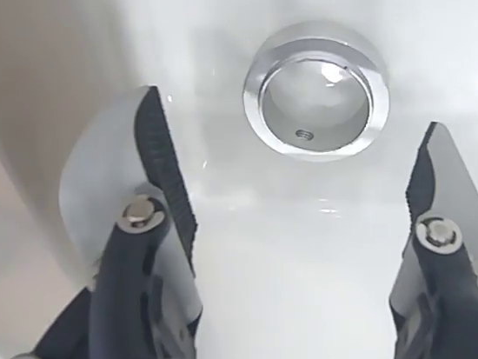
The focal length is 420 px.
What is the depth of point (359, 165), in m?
0.166
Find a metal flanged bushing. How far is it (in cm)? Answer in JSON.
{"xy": [317, 84], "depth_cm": 14.0}
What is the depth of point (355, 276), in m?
0.204
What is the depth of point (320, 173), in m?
0.169
